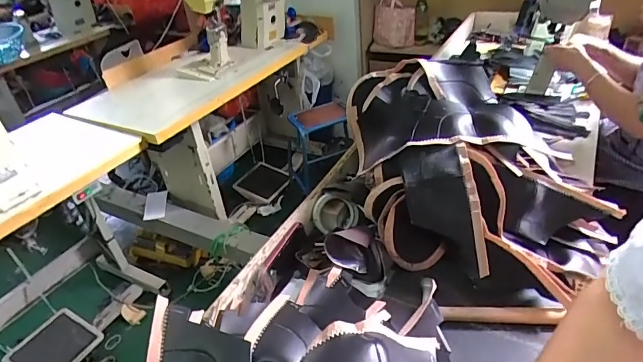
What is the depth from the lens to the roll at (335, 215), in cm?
93.8
